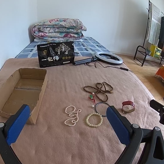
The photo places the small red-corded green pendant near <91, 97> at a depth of 0.394 m.
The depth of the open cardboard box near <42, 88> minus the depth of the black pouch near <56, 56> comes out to -0.219 m.
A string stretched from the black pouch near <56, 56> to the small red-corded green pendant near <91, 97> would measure 0.336 m.
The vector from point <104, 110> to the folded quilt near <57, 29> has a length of 1.137 m.
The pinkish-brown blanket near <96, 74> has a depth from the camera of 0.545 m.
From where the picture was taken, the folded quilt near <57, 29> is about 1.052 m away.
